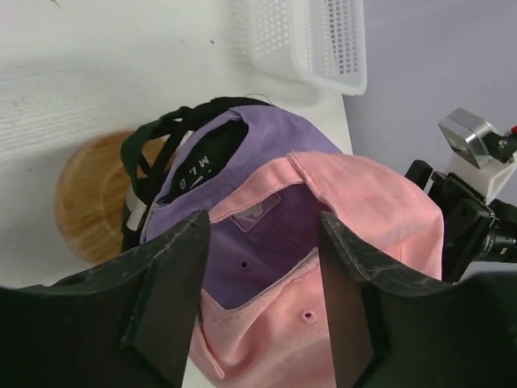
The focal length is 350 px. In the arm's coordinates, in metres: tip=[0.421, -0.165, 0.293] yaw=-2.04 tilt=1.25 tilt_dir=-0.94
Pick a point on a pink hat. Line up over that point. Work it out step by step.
Pink hat: at (268, 343)
Where the gripper would land: (144, 220)
Offset right in the picture: about 0.035 m
Offset up in the picture: about -0.065 m
Picture right, in the arm's axes = (cos(yaw), sin(yaw)) = (cos(-2.04), sin(-2.04)) = (-0.452, -0.892)
Picture up, in the arm's axes = (-sin(yaw), cos(yaw)) = (0.892, -0.452)
Move = offset right * picture right + offset up * picture up = 0.035 * (-0.452, -0.892) + (-0.065) * (0.892, -0.452) = (-0.074, -0.002) m
Goal = tip + move = (0.421, -0.165) + (-0.074, -0.002) = (0.347, -0.167) m
Distance to move = sqrt((-0.074)^2 + (-0.002)^2) = 0.074 m
Lined up before moving (within 0.02 m)? 0.074 >= 0.02, so no
